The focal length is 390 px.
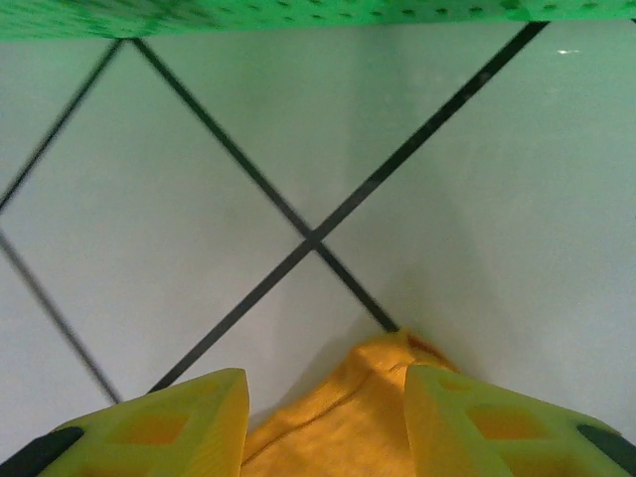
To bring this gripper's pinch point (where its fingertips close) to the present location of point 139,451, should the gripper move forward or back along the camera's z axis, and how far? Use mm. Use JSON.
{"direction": "back", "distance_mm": 35}

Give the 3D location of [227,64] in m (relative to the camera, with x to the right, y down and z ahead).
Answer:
(-0.029, -0.058, 0.127)

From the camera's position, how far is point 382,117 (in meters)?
0.11

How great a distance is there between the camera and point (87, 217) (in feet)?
0.48

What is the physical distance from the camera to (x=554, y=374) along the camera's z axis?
4.12 inches

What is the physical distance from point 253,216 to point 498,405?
0.09 metres

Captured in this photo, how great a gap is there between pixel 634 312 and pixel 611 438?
0.179 feet

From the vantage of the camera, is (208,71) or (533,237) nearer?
(533,237)

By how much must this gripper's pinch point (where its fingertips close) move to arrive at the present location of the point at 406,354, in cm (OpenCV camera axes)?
(2.3, -0.3, 1.6)

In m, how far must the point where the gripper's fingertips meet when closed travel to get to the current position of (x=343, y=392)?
0.03

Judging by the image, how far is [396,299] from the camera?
0.379 feet

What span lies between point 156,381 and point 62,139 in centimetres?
9.7

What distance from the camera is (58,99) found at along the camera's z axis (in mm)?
147

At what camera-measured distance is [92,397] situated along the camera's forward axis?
15.0cm

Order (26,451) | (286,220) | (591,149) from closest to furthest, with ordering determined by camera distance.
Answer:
(26,451)
(591,149)
(286,220)

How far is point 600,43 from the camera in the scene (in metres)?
0.10

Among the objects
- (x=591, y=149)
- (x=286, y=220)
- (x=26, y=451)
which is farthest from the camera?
(x=286, y=220)

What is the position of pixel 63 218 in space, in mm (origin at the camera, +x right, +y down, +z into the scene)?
(-98, -9, 149)

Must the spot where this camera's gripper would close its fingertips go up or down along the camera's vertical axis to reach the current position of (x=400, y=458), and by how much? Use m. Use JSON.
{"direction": "down", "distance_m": 0.028}

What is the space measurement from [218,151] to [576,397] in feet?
0.42

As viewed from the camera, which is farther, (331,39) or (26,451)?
(331,39)

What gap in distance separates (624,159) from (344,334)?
8.8 cm

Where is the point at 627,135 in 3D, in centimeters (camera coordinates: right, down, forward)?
(7.8, -2.7, 9.7)

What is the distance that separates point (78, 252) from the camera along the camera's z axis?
148mm

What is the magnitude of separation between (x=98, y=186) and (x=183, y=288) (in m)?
0.05

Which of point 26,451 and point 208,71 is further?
point 208,71

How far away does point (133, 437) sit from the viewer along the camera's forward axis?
0.07 m
